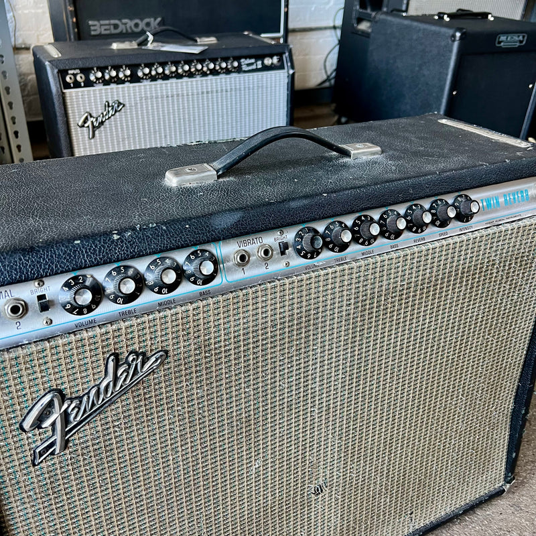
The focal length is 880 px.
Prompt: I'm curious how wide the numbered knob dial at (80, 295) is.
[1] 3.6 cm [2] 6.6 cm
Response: 1

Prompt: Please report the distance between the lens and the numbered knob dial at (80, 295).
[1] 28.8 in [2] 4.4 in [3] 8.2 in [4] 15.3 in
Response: 1

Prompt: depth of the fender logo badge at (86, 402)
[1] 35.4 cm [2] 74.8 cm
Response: 2

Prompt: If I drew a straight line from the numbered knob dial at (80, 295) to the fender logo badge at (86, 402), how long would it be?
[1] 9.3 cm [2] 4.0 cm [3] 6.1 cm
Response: 1

